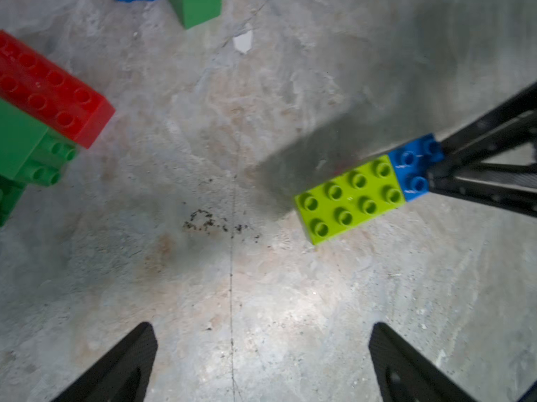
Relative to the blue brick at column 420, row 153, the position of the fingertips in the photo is lower.
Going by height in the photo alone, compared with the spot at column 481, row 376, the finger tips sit higher.
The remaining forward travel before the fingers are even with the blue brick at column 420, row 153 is 8.2 centimetres.
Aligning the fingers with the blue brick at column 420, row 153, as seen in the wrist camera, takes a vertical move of 4.2 centimetres up.
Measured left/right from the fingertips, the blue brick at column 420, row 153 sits 10.0 centimetres right.
